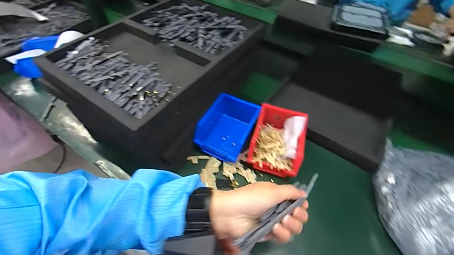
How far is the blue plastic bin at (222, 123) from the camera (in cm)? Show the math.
Edge pixels: (235, 97), (213, 156)
Physical size: about 15.0 cm
Size in the image = sqrt((235 - 213)^2 + (156 - 97)^2) = 63 px
Focal length: about 210 px
Distance from the camera = focal length * physical size / size in the image = 210 * 15.0 / 63 = 50.0 cm
